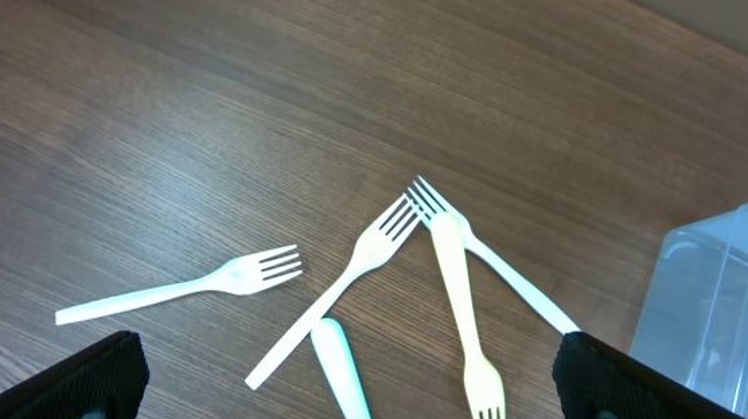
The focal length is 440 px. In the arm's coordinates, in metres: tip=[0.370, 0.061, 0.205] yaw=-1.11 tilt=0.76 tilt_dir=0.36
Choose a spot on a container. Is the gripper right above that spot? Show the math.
Container: at (708, 340)
Spot straight below the gripper: (323, 337)
Gap right in the image ~ 0.229 m
Gap up in the image ~ -0.001 m
Image right, in the arm's axes = (cos(yaw), sin(yaw)) = (cos(-1.11), sin(-1.11)) = (0.445, -0.896)
Image up, in the arm's axes = (-sin(yaw), cos(yaw)) = (0.896, 0.445)
Move = gap right * image right + gap up * image up = 0.229 * (0.445, -0.896) + (-0.001) * (0.896, 0.445) = (0.101, -0.206) m
Target = tip + move = (0.370, 0.061) + (0.101, -0.206) = (0.471, -0.145) m
Length of the move = sqrt(0.101**2 + (-0.206)**2) = 0.229 m
Lined up (within 0.02 m)? 0.229 >= 0.02, so no
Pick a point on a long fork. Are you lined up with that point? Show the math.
Long fork: at (385, 235)
Spot straight below the gripper: (323, 337)
Gap right in the image ~ 0.044 m
Gap up in the image ~ 0.073 m
Image right, in the arm's axes = (cos(yaw), sin(yaw)) = (cos(-1.11), sin(-1.11)) = (0.445, -0.896)
Image up, in the arm's axes = (-sin(yaw), cos(yaw)) = (0.896, 0.445)
Move = gap right * image right + gap up * image up = 0.044 * (0.445, -0.896) + 0.073 * (0.896, 0.445) = (0.085, -0.007) m
Target = tip + move = (0.370, 0.061) + (0.085, -0.007) = (0.455, 0.054) m
Length of the move = sqrt(0.085**2 + (-0.007)**2) = 0.085 m
Lined up (within 0.02 m)? 0.085 >= 0.02, so no
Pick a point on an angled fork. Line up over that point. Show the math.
Angled fork: at (250, 273)
Spot straight below the gripper: (323, 337)
Gap right in the image ~ -0.052 m
Gap up in the image ~ 0.043 m
Image right, in the arm's axes = (cos(yaw), sin(yaw)) = (cos(-1.11), sin(-1.11)) = (0.445, -0.896)
Image up, in the arm's axes = (-sin(yaw), cos(yaw)) = (0.896, 0.445)
Move = gap right * image right + gap up * image up = -0.052 * (0.445, -0.896) + 0.043 * (0.896, 0.445) = (0.015, 0.066) m
Target = tip + move = (0.370, 0.061) + (0.015, 0.066) = (0.385, 0.127) m
Length of the move = sqrt(0.015**2 + 0.066**2) = 0.068 m
Lined up already (within 0.02 m)? 0.068 >= 0.02, so no
